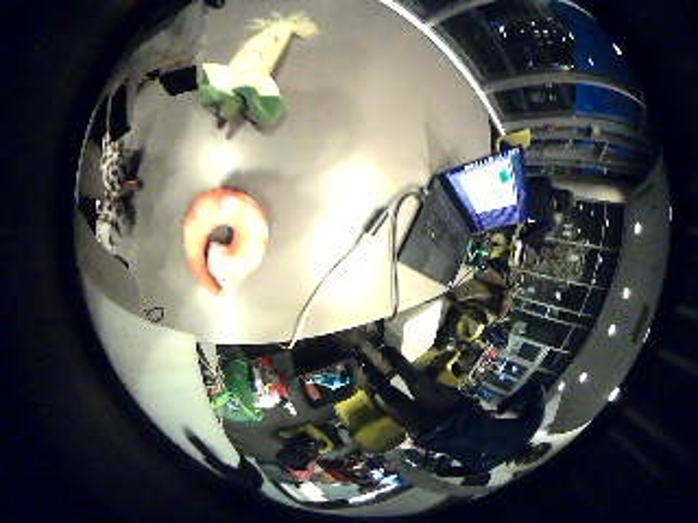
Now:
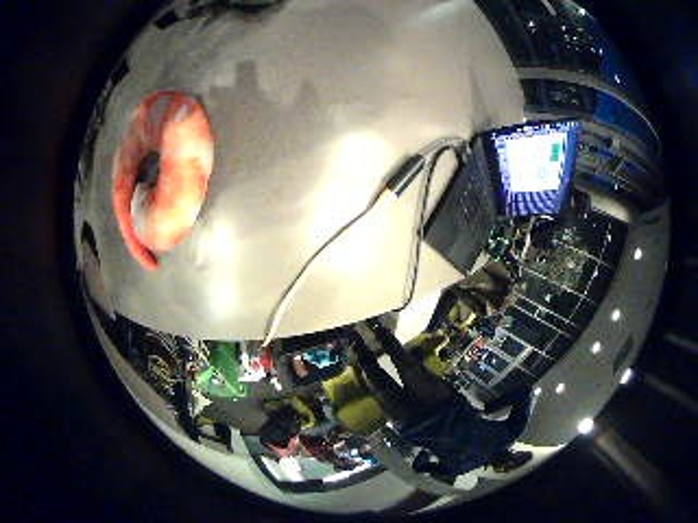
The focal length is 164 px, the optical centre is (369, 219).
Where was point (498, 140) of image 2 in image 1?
[452, 178]
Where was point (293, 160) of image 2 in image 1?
[308, 225]
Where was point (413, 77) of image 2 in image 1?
[375, 153]
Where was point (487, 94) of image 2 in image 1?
[445, 136]
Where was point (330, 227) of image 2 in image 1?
[332, 260]
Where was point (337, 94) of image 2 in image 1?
[327, 182]
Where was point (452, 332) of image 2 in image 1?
[463, 346]
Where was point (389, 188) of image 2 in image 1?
[366, 232]
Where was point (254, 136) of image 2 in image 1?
[285, 214]
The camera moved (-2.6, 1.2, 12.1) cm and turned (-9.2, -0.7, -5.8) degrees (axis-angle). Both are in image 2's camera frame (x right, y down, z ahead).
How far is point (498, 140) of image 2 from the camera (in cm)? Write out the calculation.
In image 1: (452, 178)
Lens distortion: too large to triangulate
Estimated depth: about 25.9 cm
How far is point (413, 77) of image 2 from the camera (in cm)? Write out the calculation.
In image 1: (375, 153)
Lens distortion: too large to triangulate
Estimated depth: about 17.0 cm
